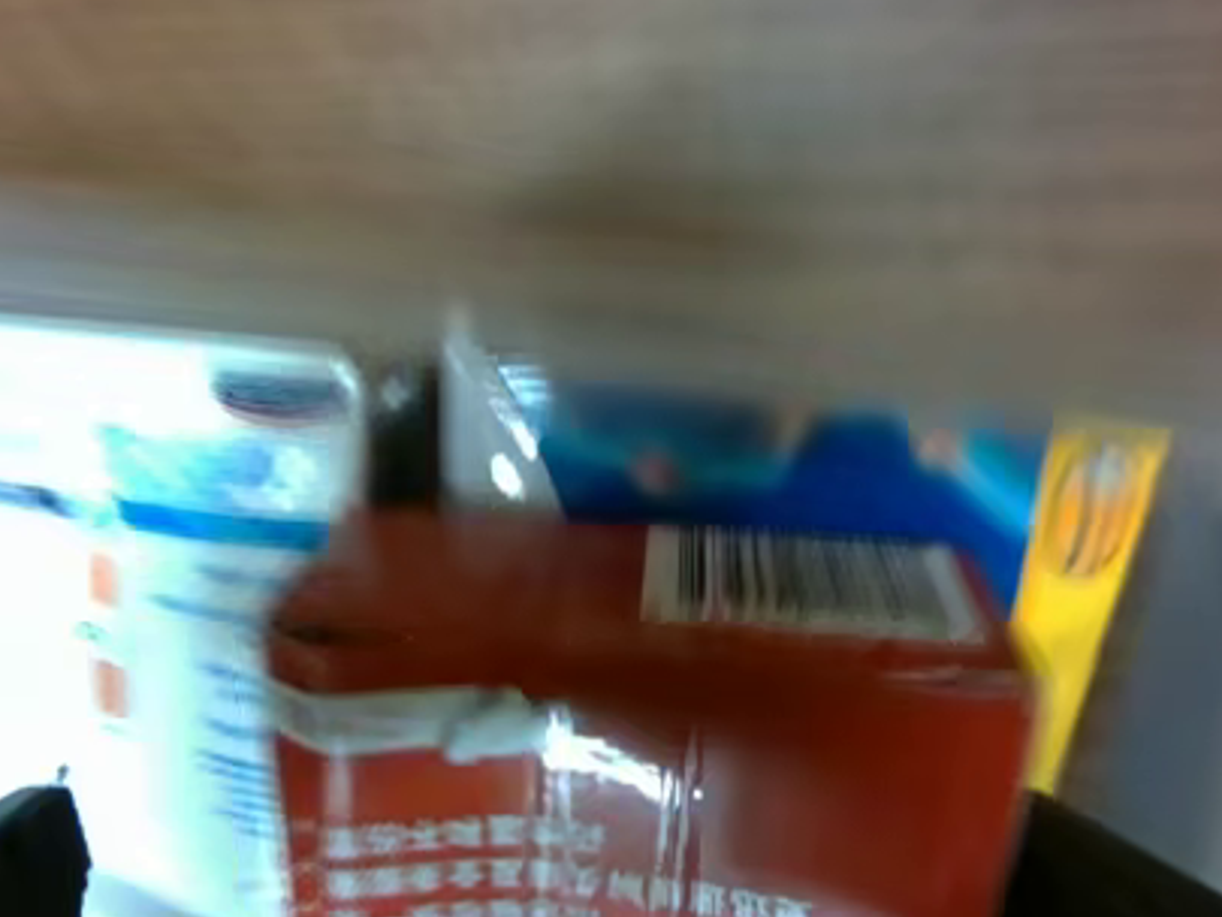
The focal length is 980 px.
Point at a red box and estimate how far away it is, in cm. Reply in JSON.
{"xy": [653, 740], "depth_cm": 8.6}
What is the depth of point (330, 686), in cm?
8.9
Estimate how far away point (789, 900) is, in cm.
8.8
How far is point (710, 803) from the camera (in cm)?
8.7
